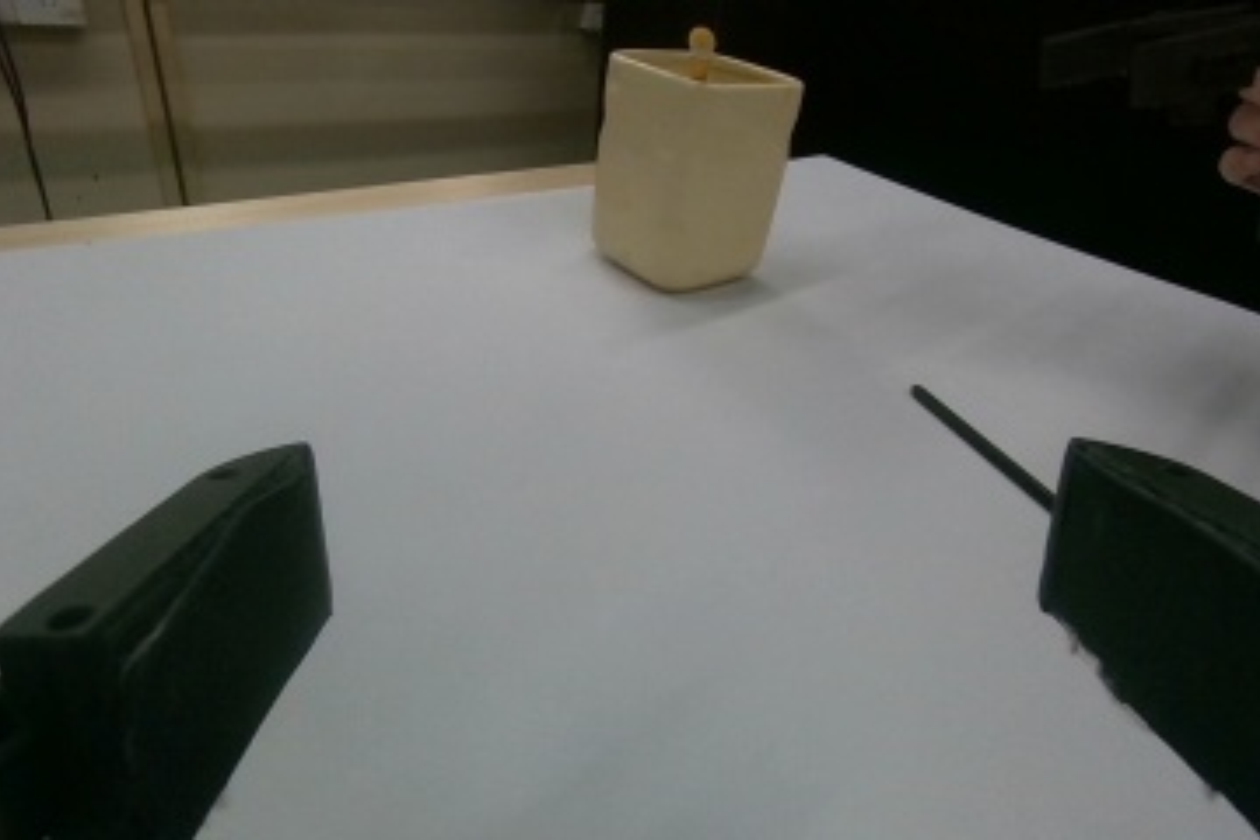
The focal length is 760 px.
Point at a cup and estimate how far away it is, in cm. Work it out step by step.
Pixel: (691, 166)
Edge pixels: (596, 162), (781, 182)
Size in the image = √((781 − 596)² + (182 − 162)²) = 186 px
Actual size ≈ 10.0 cm
Distance = focal length × actual size / size in the image = 760 × 10.0 / 186 = 40.9 cm
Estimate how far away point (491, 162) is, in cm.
176.3
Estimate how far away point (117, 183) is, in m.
1.287
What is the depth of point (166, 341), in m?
0.317
